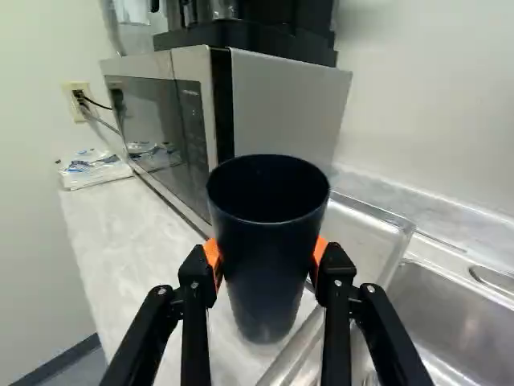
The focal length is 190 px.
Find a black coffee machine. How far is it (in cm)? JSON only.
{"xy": [250, 34], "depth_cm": 25.4}
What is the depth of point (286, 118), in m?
0.322
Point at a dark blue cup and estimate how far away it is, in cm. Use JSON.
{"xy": [264, 290], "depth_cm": 13.1}
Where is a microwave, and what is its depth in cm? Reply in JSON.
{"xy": [277, 108], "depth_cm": 29.8}
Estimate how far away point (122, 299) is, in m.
0.290
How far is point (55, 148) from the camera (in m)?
0.583
